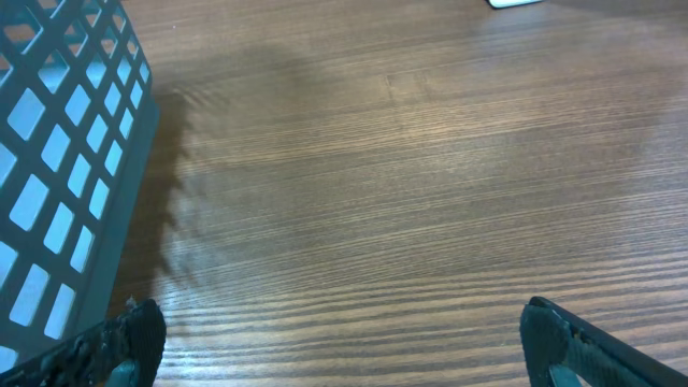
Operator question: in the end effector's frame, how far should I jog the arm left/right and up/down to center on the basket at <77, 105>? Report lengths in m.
left 0.163 m, up 0.028 m
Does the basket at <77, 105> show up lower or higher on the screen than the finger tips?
higher
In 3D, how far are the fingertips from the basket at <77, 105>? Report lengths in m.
0.218 m
